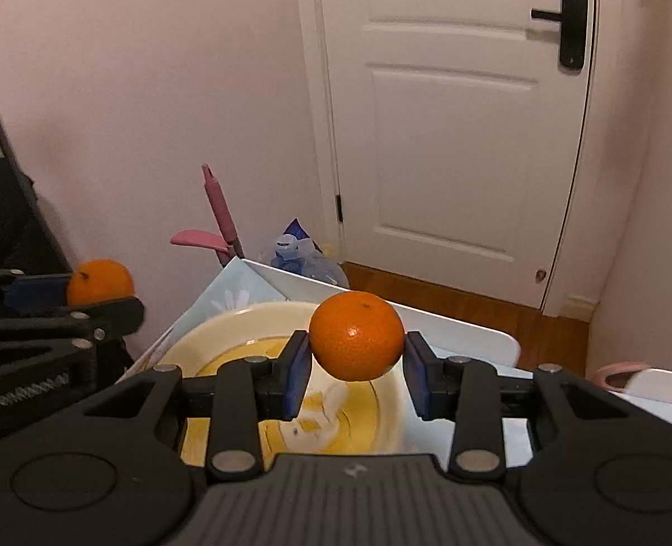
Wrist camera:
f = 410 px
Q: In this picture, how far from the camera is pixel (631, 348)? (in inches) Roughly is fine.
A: Roughly 30in
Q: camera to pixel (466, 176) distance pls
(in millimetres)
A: Roughly 1164mm
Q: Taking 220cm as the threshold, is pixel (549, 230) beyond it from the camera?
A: No
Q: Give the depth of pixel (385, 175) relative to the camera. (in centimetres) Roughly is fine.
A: Roughly 130cm
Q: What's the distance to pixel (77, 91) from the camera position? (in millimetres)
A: Roughly 585mm
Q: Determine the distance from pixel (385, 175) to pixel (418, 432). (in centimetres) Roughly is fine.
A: Roughly 110cm
